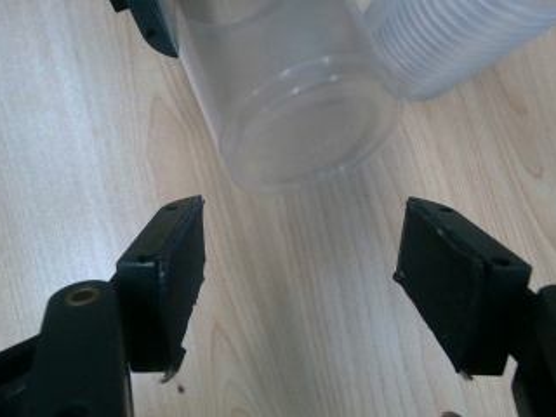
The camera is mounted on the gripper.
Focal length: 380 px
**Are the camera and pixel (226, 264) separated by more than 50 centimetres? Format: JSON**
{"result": false}

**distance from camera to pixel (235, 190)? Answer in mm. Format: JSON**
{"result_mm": 210}

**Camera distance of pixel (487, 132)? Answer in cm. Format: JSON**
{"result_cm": 24.4}

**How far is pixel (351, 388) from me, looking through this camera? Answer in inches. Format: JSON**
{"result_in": 8.5}

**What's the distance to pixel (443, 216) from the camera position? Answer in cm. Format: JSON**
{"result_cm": 8.8}

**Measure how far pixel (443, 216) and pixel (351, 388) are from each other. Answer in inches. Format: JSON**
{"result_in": 6.4}

